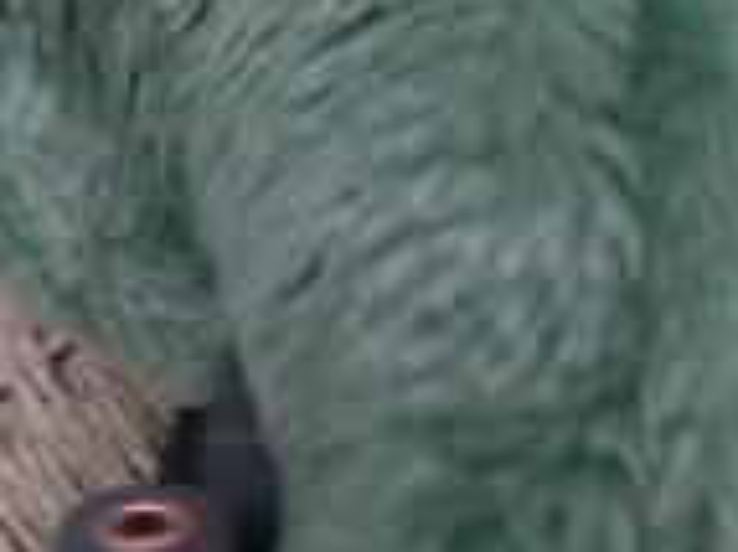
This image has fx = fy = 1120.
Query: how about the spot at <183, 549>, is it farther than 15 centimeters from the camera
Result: no
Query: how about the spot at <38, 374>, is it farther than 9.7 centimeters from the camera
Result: yes
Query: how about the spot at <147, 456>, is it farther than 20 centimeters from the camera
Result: no
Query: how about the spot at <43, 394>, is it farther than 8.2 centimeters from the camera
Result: yes
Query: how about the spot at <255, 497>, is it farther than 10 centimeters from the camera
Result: no
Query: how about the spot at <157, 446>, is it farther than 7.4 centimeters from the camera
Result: yes
